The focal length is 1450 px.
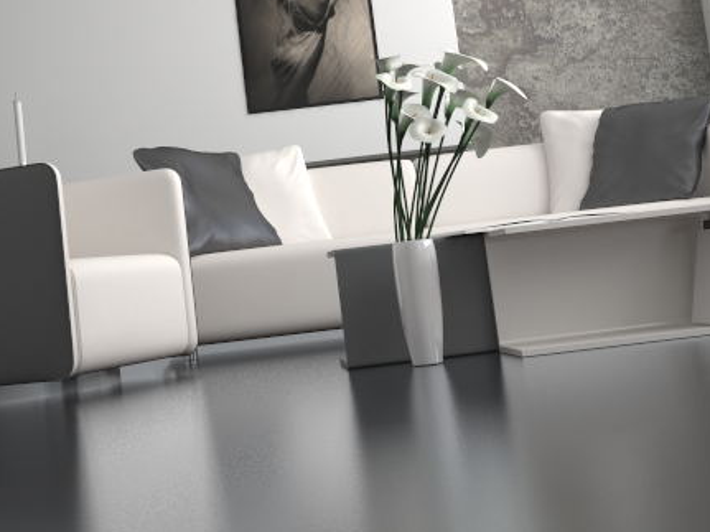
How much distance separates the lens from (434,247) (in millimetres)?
3717

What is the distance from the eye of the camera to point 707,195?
5.77 metres

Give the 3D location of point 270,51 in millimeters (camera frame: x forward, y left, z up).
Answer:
(7838, 457, 1167)

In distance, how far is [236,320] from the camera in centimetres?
536

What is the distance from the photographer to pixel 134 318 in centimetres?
437

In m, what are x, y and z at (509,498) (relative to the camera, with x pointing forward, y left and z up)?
(1.54, -0.16, -0.23)

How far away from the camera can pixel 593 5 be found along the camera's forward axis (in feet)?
27.0

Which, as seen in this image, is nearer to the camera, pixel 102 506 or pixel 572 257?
pixel 102 506

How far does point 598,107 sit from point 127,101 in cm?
264

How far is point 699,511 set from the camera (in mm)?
1357

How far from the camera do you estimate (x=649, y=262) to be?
392cm

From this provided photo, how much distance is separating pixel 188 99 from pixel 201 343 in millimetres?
2733

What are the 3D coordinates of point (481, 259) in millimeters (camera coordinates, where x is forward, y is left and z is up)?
(3922, -336, 22)

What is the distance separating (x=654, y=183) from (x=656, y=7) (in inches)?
112

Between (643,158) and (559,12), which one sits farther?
(559,12)

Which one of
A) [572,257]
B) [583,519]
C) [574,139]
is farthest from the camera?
[574,139]

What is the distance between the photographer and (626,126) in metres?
5.92

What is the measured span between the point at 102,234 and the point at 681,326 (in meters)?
1.96

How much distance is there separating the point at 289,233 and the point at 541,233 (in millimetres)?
2075

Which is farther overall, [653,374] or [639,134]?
[639,134]

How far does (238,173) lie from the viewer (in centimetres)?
583

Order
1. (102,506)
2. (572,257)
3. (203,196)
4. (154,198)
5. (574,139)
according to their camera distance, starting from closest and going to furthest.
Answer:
(102,506)
(572,257)
(154,198)
(203,196)
(574,139)

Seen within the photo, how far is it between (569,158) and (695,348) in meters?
2.83
